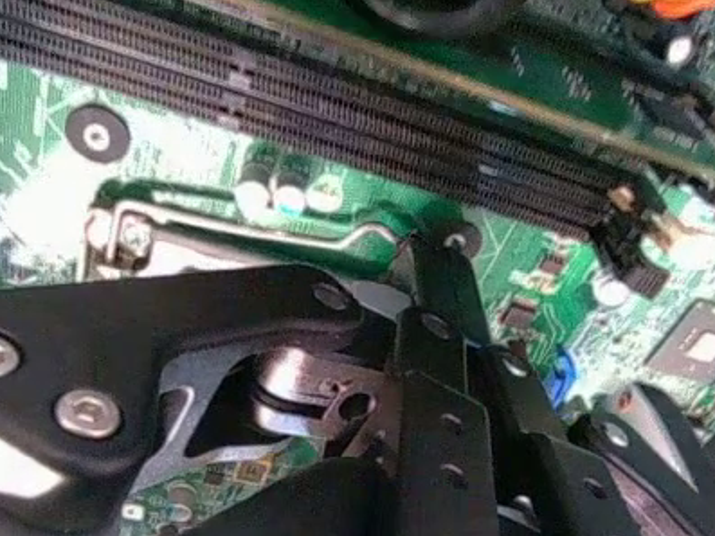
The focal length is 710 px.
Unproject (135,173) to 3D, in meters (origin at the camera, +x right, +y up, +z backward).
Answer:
(-0.045, 0.019, -0.149)

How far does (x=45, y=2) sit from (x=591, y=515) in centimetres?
11.6

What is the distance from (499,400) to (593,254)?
0.062 m

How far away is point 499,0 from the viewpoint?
94mm

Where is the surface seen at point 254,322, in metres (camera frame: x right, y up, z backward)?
(-0.014, -0.008, -0.098)

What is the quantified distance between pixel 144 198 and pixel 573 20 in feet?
0.300

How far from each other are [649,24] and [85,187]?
111 mm

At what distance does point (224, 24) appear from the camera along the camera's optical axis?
130 mm

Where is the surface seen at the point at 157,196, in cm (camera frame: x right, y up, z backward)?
(-4.2, 1.5, -15.2)

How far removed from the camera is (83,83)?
0.451ft

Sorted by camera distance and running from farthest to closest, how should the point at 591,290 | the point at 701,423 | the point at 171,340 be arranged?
the point at 701,423 → the point at 591,290 → the point at 171,340

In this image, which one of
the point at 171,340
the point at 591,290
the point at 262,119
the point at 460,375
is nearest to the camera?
the point at 171,340

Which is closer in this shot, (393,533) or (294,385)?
(393,533)

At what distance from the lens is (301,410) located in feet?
0.373

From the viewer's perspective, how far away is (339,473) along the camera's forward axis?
83 millimetres

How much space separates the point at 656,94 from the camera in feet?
0.416

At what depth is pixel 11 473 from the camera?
0.066m

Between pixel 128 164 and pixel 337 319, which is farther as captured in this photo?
pixel 128 164

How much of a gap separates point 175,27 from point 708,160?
90 mm

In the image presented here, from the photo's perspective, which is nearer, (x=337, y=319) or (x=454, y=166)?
(x=337, y=319)

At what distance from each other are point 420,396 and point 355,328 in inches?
0.80

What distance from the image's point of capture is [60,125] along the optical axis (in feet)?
0.468

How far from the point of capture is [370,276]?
165 mm
